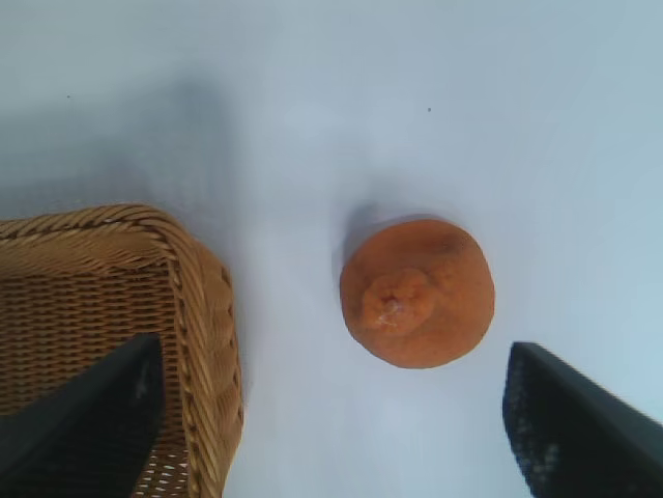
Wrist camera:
Estimate the real-world distance between the point at <166, 77> and the basket @ <197, 311>.
Options: 639 millimetres | 345 millimetres | 186 millimetres | 100 millimetres
Answer: 186 millimetres
the depth at the basket @ <197, 311>?
Options: 143 millimetres | 458 millimetres | 256 millimetres
Answer: 256 millimetres
Distance of the point at <295, 240> from the lens?
Options: 124 millimetres | 340 millimetres | 205 millimetres | 75 millimetres
Answer: 340 millimetres
So how far away from us is the point at <469, 268> in this picture?
Options: 284 millimetres | 444 millimetres
Answer: 284 millimetres
So how far is the point at <336, 243> from the point at <133, 246>?
Options: 599 millimetres | 207 millimetres | 121 millimetres | 352 millimetres
Answer: 121 millimetres
If I'm looking through this camera, how far away is the point at <336, 243>?
Options: 333 millimetres | 159 millimetres
Answer: 333 millimetres
Tell me the distance from the viewpoint to the point at <593, 185>.
Options: 296 millimetres | 805 millimetres | 488 millimetres | 179 millimetres
Answer: 296 millimetres
The point at <66, 231> vs the point at <166, 77>: is the first one nearer the camera?
Options: Yes | No
Answer: Yes
